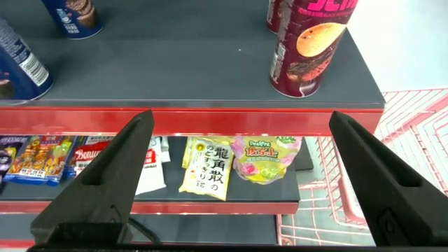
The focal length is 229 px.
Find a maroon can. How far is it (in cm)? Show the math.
Position in the image: (308, 50)
Edges: (277, 39), (335, 50)
Apparent size = sqrt((335 - 277)^2 + (50 - 39)^2) = 59 px
Actual size ≈ 6.2 cm
Depth = focal length * actual size / apparent size = 229 * 6.2 / 59 = 24.1 cm
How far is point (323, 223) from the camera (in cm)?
106.7
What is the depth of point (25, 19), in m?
0.41
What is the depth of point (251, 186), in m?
0.65
